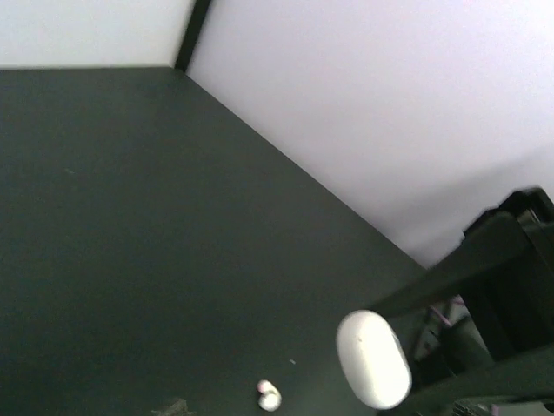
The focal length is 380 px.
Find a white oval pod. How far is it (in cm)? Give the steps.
Pixel: (377, 372)
Endpoints: (344, 370), (401, 349)
Apparent size = √((401 − 344)² + (370 − 349)²) = 61 px
Physical size ≈ 2.6 cm
Distance from the camera = focal length × physical size / apparent size = 380 × 2.6 / 61 = 16.2 cm
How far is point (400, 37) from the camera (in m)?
0.66
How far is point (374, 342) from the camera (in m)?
0.16
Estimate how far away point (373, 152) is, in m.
0.74
